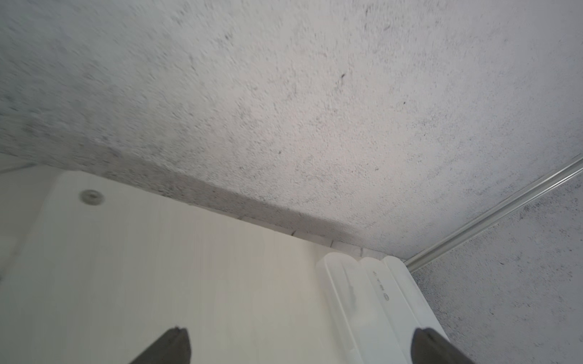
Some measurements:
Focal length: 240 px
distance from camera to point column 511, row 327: 0.579 meters.
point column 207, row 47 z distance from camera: 0.210 meters.
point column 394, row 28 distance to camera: 0.247 meters.
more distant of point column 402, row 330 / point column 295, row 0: Point column 402, row 330.
